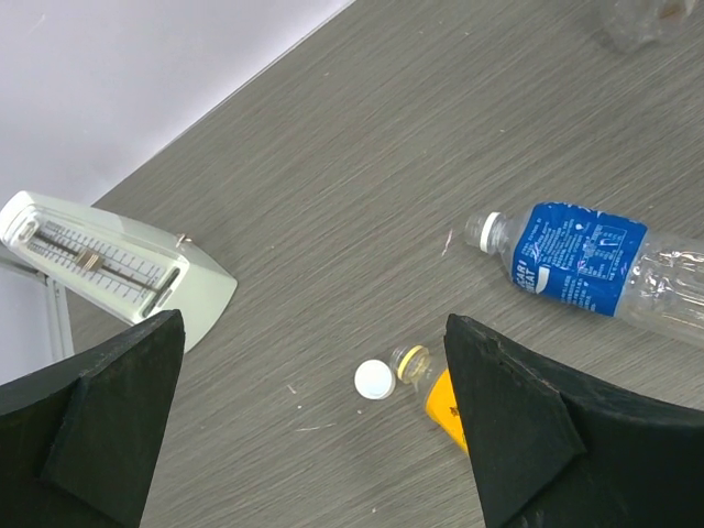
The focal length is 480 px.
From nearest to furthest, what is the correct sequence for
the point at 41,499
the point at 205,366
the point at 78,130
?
the point at 41,499 → the point at 205,366 → the point at 78,130

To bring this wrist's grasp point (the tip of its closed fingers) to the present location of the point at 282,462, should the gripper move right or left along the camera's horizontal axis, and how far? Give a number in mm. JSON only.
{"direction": "left", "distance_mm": 47}

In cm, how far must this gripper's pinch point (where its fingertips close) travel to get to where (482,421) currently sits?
5.8

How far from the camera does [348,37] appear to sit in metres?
0.54

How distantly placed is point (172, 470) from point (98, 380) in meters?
0.41

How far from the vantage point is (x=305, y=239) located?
0.47m

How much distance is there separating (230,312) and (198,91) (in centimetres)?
29.8

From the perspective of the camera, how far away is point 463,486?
1.127 ft

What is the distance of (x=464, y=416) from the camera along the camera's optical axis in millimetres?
132

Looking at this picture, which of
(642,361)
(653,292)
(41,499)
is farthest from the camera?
(642,361)

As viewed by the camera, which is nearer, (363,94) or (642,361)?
(642,361)

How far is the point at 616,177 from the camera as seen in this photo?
37.8 centimetres

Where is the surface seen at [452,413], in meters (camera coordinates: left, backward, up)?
(-0.066, -0.320, -0.099)

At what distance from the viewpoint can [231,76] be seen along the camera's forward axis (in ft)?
1.93

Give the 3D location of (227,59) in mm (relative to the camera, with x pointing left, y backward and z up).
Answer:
(153, -571, 250)

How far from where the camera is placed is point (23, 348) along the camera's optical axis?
1.882 ft

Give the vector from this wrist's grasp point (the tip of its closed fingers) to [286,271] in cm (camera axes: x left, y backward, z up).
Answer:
(5.2, -31.7, 1.2)

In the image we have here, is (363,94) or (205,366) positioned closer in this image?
(205,366)

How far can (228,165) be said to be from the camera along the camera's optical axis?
549mm

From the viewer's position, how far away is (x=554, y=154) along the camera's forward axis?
1.324 ft

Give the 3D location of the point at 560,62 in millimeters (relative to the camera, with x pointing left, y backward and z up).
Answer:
(-184, -430, 178)

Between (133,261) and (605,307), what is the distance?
365mm

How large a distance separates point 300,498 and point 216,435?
0.10m

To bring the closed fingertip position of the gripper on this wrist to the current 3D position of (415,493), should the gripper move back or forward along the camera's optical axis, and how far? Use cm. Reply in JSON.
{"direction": "forward", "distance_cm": 20.5}

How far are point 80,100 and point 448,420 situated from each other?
0.53 m

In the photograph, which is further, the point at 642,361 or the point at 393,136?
the point at 393,136

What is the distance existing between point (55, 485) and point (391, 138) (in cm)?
43.7
